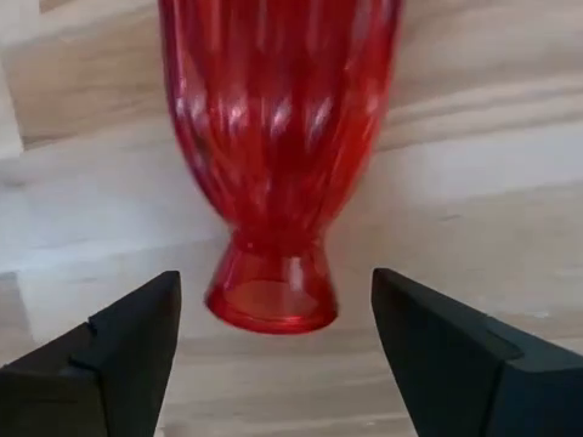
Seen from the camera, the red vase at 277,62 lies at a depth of 3.1 inches.
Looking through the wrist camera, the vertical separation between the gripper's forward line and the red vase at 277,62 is 2.3 inches up.
